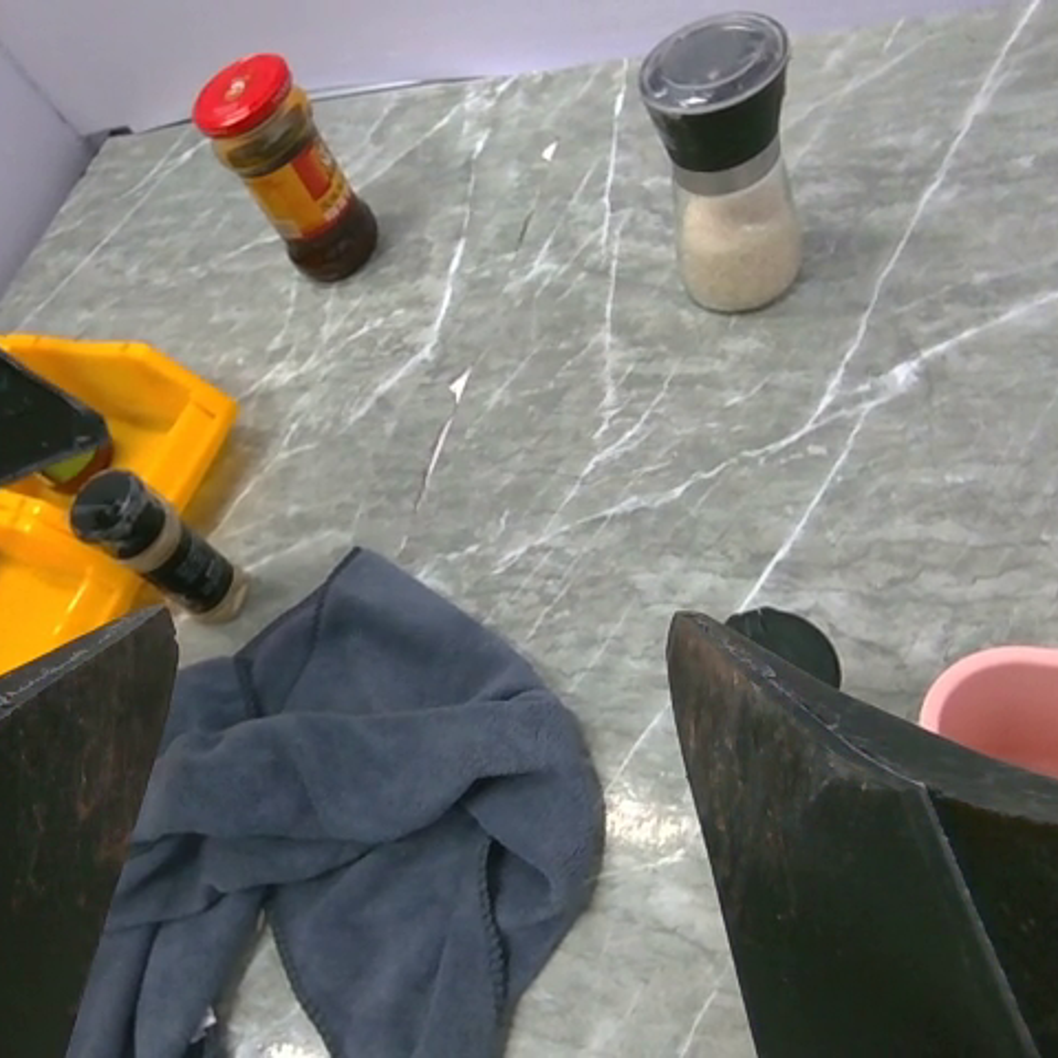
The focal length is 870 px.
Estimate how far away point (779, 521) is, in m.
0.396
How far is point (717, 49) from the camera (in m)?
0.371
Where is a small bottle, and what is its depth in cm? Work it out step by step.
Position in the image: (250, 109)
Opposite edges: (225, 71), (362, 265)
Apparent size = sqrt((362 - 225)^2 + (265 - 71)^2) = 237 px
Actual size ≈ 14.4 cm
Distance from the camera = focal length * actual size / apparent size = 870 * 14.4 / 237 = 52.9 cm
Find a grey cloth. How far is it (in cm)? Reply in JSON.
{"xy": [373, 781], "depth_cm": 37.7}
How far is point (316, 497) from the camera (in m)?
0.512
